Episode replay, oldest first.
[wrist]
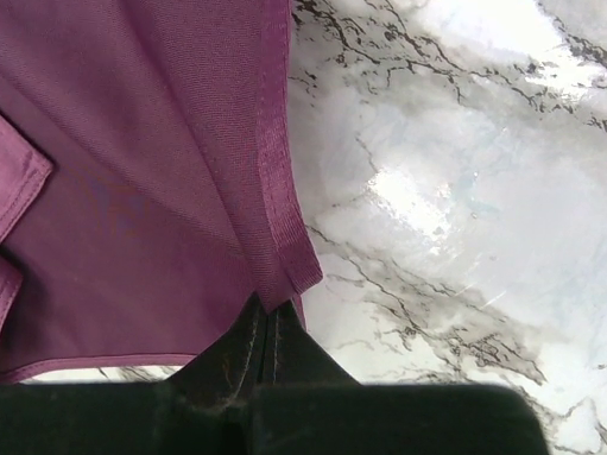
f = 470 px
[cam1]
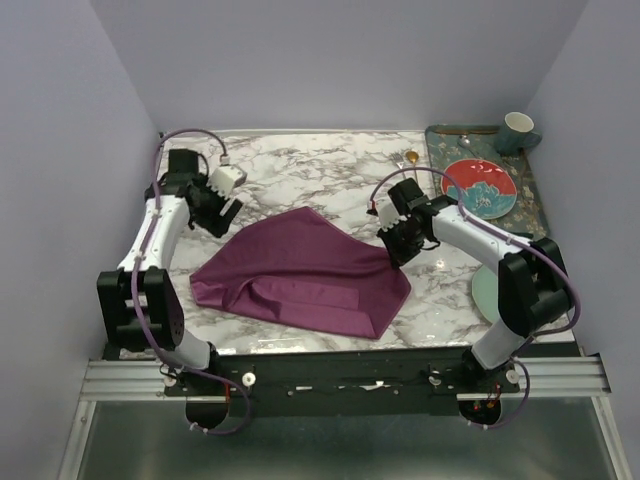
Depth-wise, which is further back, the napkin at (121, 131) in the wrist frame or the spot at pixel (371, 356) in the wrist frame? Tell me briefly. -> The spot at pixel (371, 356) in the wrist frame is deeper.
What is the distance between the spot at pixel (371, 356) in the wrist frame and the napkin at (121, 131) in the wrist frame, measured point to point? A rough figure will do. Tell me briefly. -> That's roughly 15 centimetres.
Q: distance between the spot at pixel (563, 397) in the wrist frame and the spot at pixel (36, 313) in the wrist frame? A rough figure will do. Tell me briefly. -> Roughly 24 centimetres.
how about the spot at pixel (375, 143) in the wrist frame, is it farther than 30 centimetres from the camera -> No.
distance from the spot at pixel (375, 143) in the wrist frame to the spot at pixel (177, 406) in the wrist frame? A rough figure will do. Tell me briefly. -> Around 14 centimetres, point to point.
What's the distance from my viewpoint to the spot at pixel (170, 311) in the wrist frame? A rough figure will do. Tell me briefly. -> Roughly 19 centimetres from the viewpoint.
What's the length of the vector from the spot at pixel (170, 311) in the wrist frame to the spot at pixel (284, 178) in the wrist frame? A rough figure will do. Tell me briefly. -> Around 9 centimetres, point to point.
